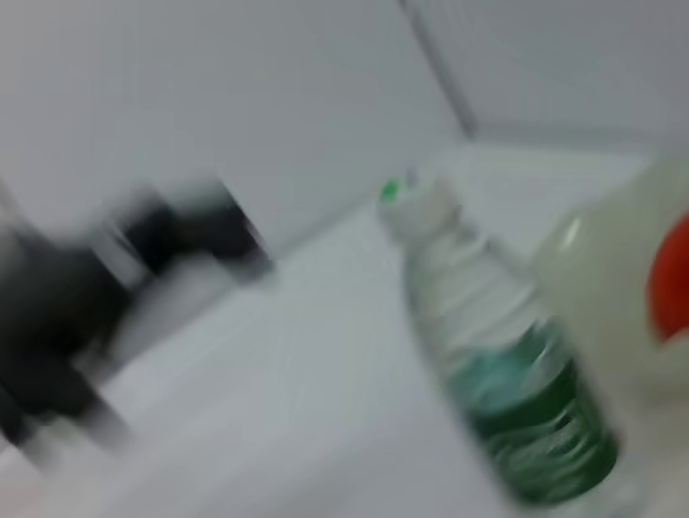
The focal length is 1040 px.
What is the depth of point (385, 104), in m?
1.01
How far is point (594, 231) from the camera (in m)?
0.62
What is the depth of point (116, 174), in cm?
90.7
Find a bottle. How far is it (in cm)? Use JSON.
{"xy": [495, 345], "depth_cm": 41.7}
